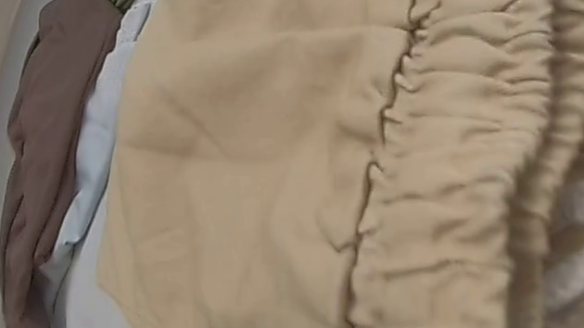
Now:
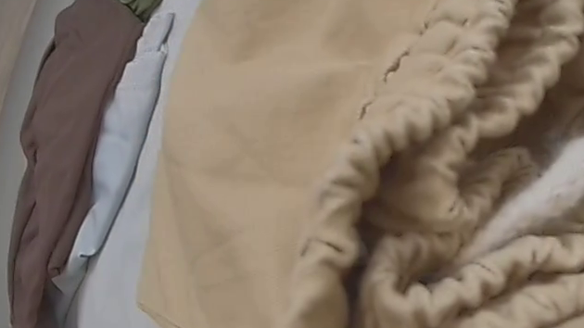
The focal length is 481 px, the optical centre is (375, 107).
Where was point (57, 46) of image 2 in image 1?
[41, 40]
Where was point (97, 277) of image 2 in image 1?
[82, 264]
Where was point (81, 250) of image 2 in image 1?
[66, 238]
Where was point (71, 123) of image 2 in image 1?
[55, 114]
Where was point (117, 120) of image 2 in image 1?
[98, 110]
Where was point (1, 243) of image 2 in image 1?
out of view
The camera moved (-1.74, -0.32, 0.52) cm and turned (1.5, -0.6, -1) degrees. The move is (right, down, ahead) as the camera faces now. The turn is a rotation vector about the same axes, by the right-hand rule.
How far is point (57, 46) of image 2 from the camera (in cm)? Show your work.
In image 1: (41, 40)
Lens distortion: too large to triangulate
Depth by eye ~ 53.2 cm
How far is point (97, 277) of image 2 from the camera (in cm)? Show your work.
In image 1: (82, 264)
Lens distortion: too large to triangulate
Depth by eye ~ 35.6 cm
